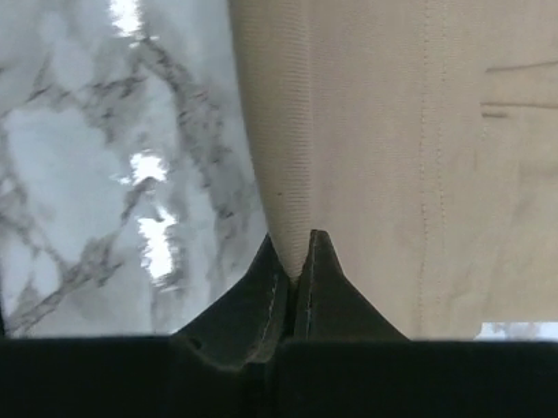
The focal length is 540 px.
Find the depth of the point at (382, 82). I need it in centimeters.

18.0cm.

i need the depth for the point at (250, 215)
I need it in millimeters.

204mm.

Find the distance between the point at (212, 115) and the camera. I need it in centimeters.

19.6cm.

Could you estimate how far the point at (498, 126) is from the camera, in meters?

0.189m.

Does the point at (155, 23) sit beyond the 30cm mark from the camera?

No.

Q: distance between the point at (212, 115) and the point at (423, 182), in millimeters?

80mm.

